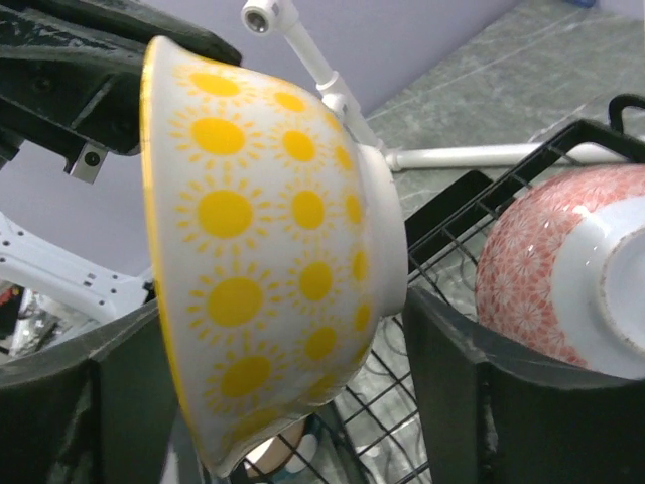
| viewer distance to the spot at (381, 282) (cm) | 10.5 |
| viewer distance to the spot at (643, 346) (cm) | 14.1 |
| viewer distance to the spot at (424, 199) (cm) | 60.2 |
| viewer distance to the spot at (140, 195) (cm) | 78.1 |
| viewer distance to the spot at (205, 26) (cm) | 63.5 |
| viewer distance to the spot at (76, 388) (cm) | 7.4 |
